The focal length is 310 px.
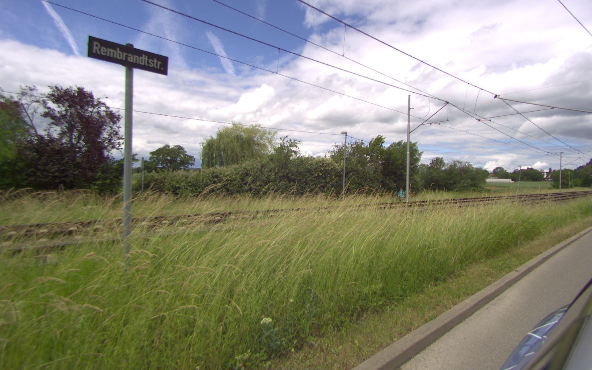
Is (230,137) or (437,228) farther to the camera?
(230,137)

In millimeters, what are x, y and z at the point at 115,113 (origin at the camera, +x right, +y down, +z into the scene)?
(-10539, -3887, 18230)

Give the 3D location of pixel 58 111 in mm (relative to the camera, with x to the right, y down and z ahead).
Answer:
(-12769, -3675, 16712)

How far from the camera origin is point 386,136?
118 feet

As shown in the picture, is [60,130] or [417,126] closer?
[60,130]

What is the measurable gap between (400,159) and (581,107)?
18.5m

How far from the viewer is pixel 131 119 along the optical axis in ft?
10.8

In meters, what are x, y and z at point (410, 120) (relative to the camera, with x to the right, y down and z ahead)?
(9.85, -4.84, 25.36)

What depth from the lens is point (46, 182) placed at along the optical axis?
16114 mm

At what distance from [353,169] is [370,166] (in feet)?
9.40

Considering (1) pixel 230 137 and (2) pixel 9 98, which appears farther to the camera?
(1) pixel 230 137

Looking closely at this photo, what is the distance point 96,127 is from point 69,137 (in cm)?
165

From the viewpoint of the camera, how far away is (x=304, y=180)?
1069 inches

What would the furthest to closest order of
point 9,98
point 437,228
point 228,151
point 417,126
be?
1. point 228,151
2. point 9,98
3. point 417,126
4. point 437,228

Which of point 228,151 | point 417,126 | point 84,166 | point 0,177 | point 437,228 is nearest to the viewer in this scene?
point 437,228

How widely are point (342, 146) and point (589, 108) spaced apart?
1953 cm

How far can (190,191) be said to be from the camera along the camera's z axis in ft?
66.4

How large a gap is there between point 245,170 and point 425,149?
23.0 metres

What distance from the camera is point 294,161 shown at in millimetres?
26132

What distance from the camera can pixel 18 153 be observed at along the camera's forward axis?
48.8 ft

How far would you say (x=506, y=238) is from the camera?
258 inches

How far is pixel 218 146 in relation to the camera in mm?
53350

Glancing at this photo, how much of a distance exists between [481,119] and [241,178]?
1776cm
